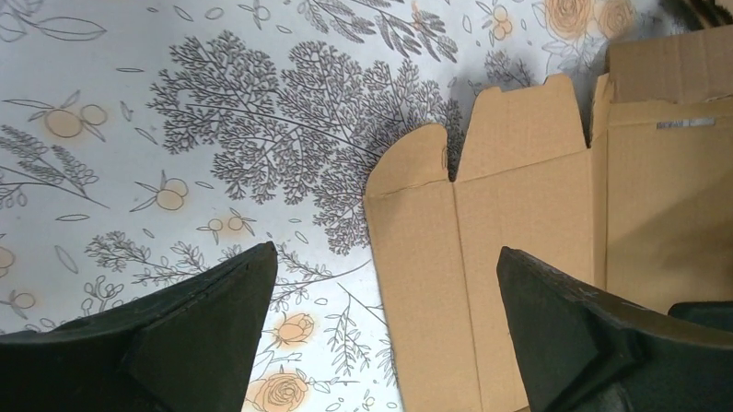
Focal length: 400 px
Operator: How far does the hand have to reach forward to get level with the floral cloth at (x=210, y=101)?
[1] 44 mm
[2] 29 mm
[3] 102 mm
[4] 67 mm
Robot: [4]
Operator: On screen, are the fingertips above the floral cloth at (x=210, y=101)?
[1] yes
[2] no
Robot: [2]
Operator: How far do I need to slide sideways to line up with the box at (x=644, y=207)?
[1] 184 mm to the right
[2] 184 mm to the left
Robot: [1]
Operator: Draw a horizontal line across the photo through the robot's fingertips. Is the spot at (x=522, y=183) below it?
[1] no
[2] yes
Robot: [1]
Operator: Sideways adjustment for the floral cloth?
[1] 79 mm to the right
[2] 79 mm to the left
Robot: [2]
